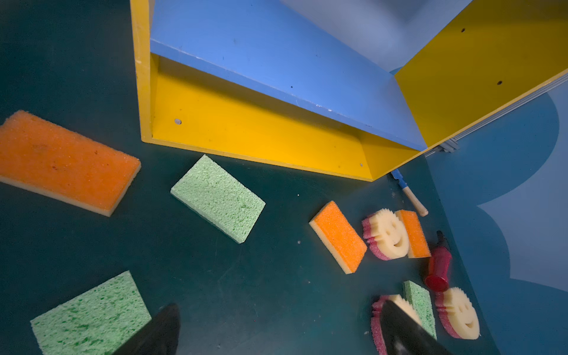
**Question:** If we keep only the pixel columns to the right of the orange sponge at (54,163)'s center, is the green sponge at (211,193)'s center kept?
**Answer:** Yes.

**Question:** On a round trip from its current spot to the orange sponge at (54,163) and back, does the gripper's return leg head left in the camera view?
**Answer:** No.

